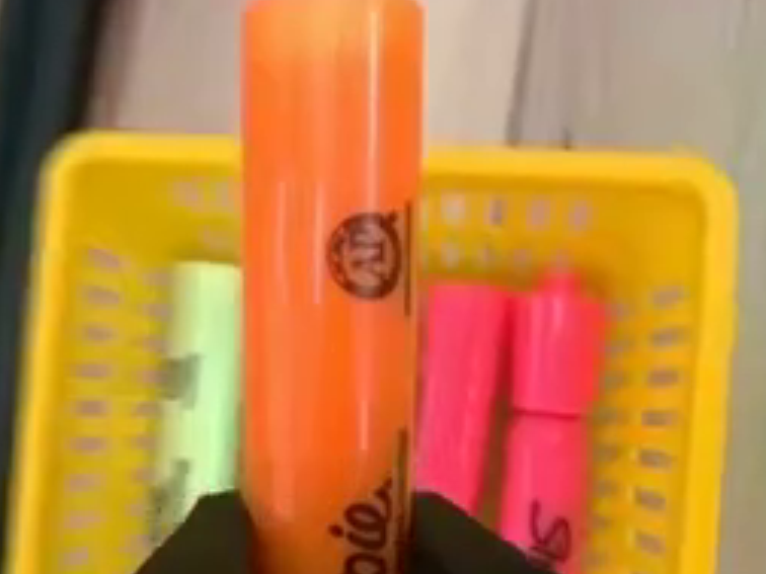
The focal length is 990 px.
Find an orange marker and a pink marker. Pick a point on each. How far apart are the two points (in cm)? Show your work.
Orange marker: at (332, 50), depth ≈ 8.8 cm
Pink marker: at (554, 314), depth ≈ 18.3 cm
Difference across the image ≈ 5.3 cm
Depth difference = 18.3 - 8.8 = 9.5 cm
Straight-line distance = √(difference across the image² + depth difference²) = √(5.3² + 9.5²) = 10.9 cm
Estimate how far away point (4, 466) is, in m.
0.221
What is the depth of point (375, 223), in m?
0.088
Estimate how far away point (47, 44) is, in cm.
22.6
